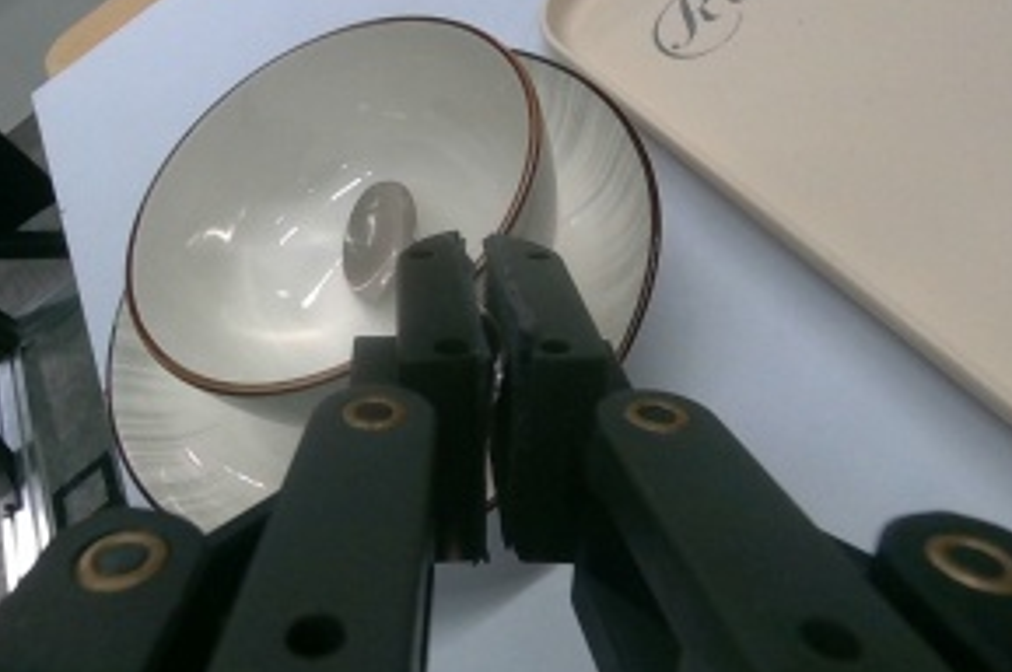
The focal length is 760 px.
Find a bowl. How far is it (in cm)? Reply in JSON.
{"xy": [397, 103], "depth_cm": 22.0}
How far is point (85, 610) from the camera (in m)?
0.056
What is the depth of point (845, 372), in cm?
18.8
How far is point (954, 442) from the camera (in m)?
0.171
